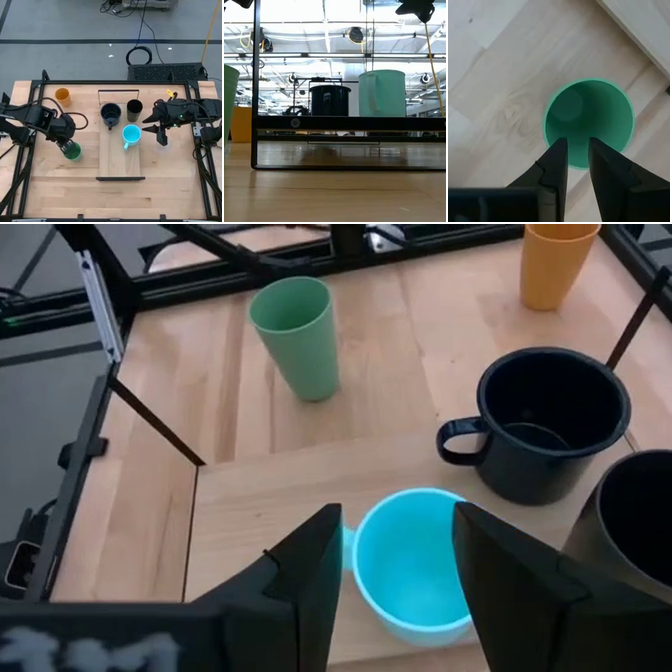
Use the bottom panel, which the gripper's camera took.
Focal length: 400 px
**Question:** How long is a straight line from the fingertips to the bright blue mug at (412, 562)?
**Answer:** 8.2 inches

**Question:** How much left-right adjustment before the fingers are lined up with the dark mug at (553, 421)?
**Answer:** right 6.4 inches

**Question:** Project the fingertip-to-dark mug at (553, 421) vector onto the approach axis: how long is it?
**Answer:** 9.7 inches

